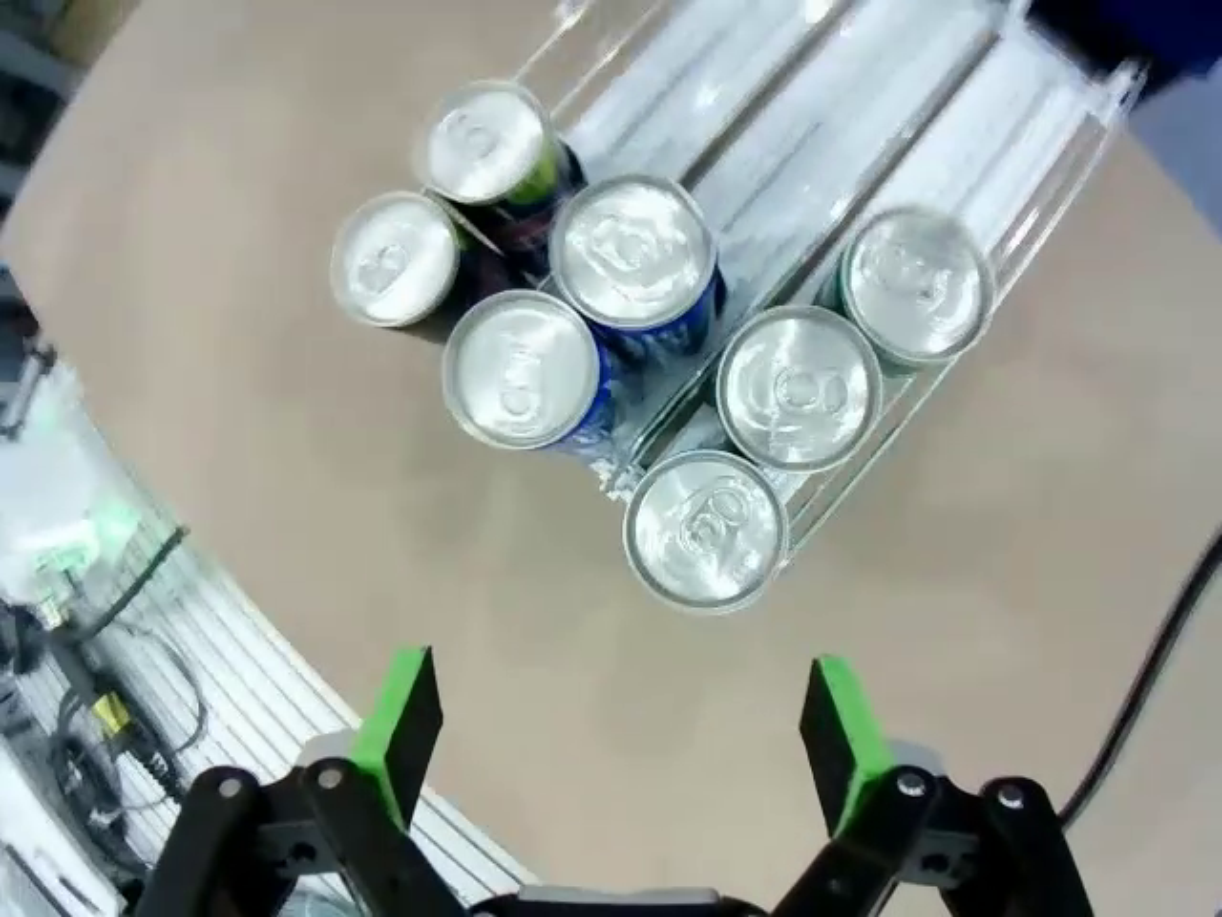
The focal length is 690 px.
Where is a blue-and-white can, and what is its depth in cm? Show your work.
Pixel: (634, 249)
Edges: (557, 286), (716, 253)
Apparent span = √((716 - 557)² + (286 - 253)²) = 162 px
Real span ≈ 5.2 cm
Depth = focal length × real span / apparent span = 690 × 5.2 / 162 = 22.1 cm
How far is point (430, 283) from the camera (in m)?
0.24
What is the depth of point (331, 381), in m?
0.39
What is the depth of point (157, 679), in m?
0.58
